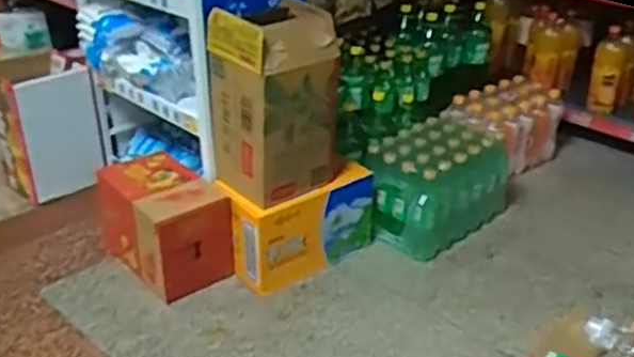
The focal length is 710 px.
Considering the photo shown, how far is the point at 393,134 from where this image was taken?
6.093ft

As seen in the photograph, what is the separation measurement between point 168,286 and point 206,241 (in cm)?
13.4

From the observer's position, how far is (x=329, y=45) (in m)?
1.460

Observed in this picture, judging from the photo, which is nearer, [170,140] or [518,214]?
[518,214]

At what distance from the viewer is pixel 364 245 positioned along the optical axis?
5.861 ft

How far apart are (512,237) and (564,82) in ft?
2.537

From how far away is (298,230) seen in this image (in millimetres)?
1622

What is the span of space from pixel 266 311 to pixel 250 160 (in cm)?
33.7

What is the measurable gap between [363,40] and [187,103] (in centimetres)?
62.3

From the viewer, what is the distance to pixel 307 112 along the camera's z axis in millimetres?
1520

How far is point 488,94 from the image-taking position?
208.1cm

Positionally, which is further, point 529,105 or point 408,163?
point 529,105

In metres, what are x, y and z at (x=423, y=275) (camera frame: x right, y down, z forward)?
(0.253, 0.230, 1.682)

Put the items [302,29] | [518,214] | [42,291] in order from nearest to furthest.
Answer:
[302,29], [42,291], [518,214]

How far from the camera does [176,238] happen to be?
1.576 m

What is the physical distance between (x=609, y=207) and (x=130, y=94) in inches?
51.86

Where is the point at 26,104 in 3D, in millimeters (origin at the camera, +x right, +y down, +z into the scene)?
(-796, -203, 1944)

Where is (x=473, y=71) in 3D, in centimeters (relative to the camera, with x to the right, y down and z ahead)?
(47.5, -32.6, 215.3)

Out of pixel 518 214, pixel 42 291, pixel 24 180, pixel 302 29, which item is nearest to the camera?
pixel 302 29

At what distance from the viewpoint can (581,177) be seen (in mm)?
2033

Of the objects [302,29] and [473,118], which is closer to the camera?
[302,29]

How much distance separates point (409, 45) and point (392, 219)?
0.606m

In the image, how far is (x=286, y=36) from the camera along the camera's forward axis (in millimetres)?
1482
